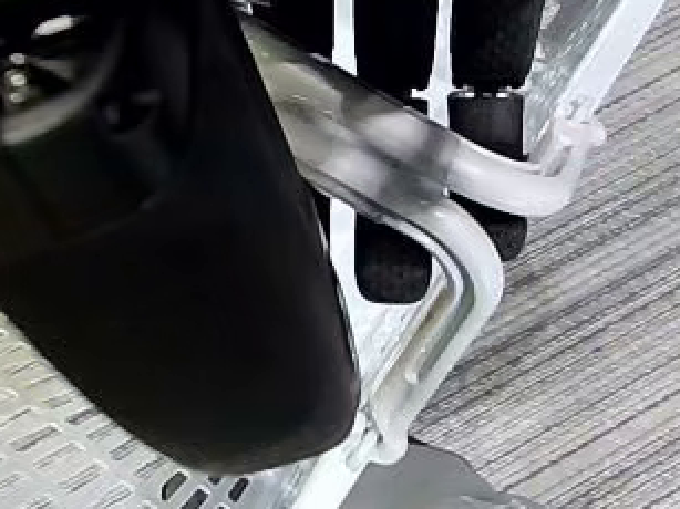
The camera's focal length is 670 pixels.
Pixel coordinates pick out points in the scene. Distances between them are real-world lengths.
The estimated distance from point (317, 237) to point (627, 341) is 540mm.
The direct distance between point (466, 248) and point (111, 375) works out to 66mm.
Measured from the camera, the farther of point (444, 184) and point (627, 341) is point (627, 341).
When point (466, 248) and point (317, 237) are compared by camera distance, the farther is point (466, 248).
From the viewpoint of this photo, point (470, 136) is 119mm away.
